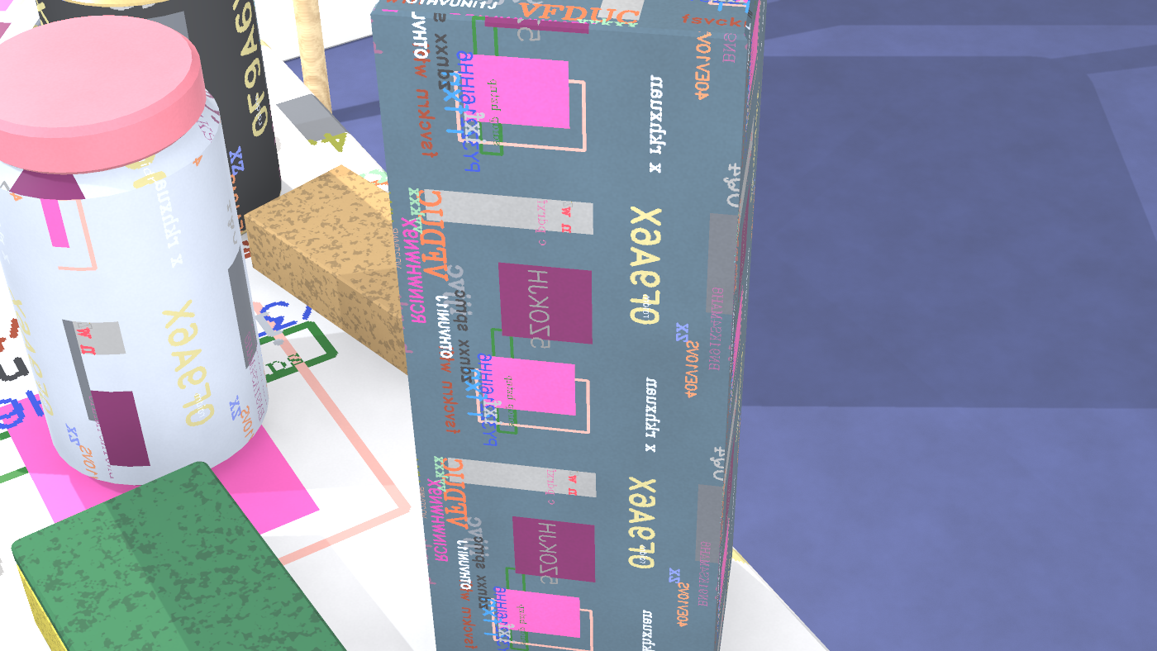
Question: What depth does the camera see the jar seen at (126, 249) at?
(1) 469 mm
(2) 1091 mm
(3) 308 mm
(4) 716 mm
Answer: 1

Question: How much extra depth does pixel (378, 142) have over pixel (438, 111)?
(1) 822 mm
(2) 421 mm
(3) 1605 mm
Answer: 3

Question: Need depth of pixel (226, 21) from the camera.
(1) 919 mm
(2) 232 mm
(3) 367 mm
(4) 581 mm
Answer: 4

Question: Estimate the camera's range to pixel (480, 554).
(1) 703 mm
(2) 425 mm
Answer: 2

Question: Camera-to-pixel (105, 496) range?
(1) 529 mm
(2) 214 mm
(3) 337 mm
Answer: 1

